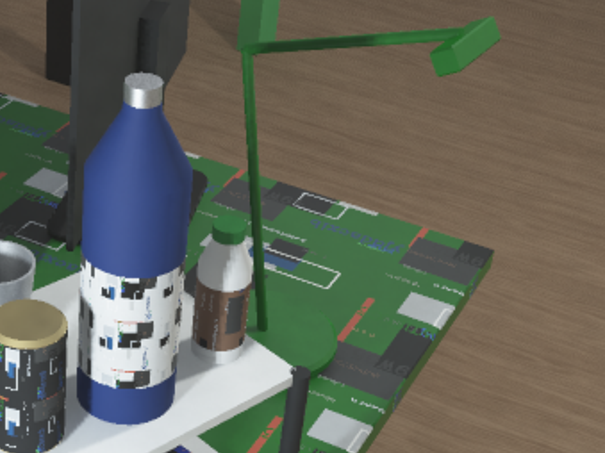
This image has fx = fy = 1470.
Measured from the camera, the monitor seen at (x=129, y=16) is 5.5 ft away.
The spot at pixel (x=291, y=47) lies at roughly 4.9 ft from the camera.
The spot at pixel (x=177, y=204) lies at roughly 3.8 ft from the camera.
